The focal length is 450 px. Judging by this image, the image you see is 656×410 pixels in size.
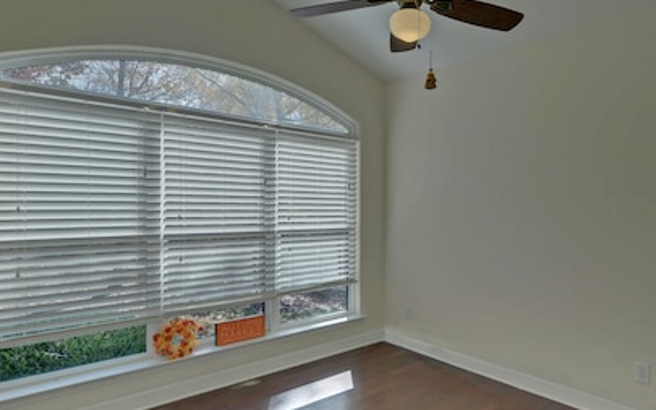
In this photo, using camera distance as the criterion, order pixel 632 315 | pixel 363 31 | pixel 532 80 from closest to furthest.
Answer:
pixel 632 315, pixel 532 80, pixel 363 31

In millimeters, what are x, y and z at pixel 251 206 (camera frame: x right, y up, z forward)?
(-593, -13, 3819)

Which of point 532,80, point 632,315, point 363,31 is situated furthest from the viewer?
point 363,31

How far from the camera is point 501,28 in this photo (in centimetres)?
216

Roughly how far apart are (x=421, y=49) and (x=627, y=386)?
9.66 ft

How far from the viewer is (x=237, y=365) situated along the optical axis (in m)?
3.70

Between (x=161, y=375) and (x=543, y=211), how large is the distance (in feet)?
9.79

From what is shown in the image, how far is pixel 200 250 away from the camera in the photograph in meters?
3.58

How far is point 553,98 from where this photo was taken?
9.95 feet

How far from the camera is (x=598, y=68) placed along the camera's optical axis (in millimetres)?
2757

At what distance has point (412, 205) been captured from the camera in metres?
4.26

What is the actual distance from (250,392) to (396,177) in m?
2.30

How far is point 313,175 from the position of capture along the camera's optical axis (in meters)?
4.16

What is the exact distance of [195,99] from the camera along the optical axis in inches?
140

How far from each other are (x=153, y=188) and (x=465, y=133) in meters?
2.45

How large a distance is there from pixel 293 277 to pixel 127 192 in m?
1.50

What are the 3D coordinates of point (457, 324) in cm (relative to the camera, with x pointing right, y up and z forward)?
(115, -105, 380)

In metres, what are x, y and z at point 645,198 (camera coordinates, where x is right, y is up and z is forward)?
(1.99, 0.04, 2.53)

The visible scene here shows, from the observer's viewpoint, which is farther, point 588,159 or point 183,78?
point 183,78

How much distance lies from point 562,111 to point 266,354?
300 cm

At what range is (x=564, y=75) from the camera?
2.96 meters

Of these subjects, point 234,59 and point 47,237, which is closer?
point 47,237

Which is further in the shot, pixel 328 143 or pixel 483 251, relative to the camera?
pixel 328 143
